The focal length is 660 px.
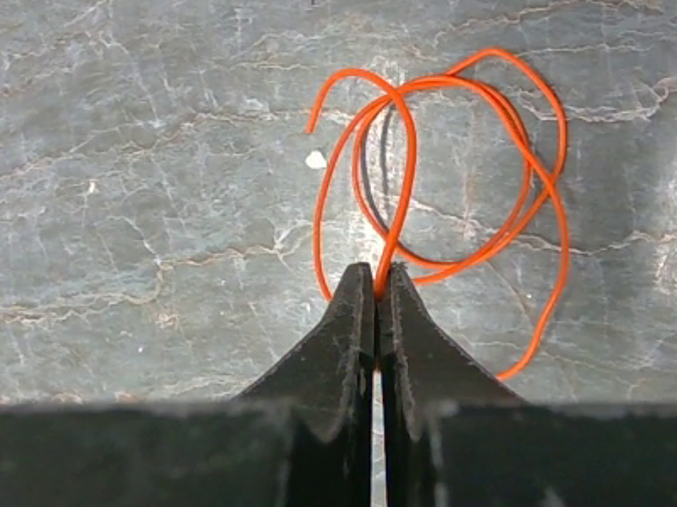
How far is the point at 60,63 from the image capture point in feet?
0.85

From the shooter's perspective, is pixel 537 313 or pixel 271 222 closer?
pixel 537 313

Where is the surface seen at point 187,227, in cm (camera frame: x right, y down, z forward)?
(-5.6, -1.0, 25.0)

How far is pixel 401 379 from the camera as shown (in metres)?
0.09

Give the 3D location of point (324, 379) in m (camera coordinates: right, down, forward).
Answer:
(-0.002, 0.016, 0.087)

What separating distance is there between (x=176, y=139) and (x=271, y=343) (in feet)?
0.27

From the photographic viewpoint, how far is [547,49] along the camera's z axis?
186 mm

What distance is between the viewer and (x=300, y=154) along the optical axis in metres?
0.23

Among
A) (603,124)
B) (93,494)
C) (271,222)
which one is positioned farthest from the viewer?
(271,222)

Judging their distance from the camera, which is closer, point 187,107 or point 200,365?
point 187,107

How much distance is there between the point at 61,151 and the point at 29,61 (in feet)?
0.12

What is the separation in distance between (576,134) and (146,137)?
154 millimetres

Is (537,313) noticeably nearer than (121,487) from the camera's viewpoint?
No

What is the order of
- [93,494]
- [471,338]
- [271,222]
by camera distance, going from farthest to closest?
1. [271,222]
2. [471,338]
3. [93,494]

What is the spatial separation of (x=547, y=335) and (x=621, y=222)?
4.2 cm

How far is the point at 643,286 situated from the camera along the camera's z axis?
0.19m

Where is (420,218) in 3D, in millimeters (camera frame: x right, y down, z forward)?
(27, -11, 213)

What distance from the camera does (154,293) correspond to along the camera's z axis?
26.3 cm

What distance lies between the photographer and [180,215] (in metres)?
0.25

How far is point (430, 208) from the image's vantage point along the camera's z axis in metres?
0.21

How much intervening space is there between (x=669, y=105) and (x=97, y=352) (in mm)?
232

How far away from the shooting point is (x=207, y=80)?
23.4 centimetres
